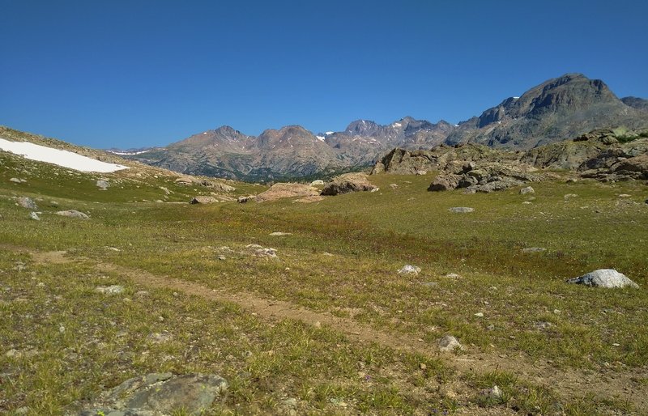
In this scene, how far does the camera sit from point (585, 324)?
15609mm

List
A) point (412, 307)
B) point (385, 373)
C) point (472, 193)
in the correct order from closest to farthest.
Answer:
point (385, 373), point (412, 307), point (472, 193)

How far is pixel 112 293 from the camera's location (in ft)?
52.1

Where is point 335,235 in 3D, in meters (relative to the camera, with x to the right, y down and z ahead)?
(1.47, 3.50, 44.06)

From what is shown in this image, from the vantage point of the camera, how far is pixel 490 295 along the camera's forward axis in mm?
19734

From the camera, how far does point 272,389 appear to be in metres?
9.72

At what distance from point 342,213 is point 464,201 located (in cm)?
2282

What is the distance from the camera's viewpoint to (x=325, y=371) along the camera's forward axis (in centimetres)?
1095

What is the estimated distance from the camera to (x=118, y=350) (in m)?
10.9

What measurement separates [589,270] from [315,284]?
74.8 feet

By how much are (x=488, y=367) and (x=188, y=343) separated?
1021cm

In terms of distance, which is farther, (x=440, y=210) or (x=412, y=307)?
(x=440, y=210)

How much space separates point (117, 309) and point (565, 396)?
15.8m

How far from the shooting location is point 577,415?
9.18 m

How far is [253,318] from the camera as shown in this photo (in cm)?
1467

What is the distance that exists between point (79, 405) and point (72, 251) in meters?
19.9

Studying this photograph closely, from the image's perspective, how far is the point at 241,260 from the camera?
83.6 feet

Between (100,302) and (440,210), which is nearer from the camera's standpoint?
(100,302)

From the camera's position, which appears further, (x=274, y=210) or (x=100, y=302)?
(x=274, y=210)

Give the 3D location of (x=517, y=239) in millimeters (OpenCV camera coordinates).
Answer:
(20720, 3345, 37781)

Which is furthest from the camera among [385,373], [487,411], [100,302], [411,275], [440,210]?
[440,210]

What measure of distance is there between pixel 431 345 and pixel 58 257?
910 inches

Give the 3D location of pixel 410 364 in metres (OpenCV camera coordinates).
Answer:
(2.88, 5.24, 11.77)
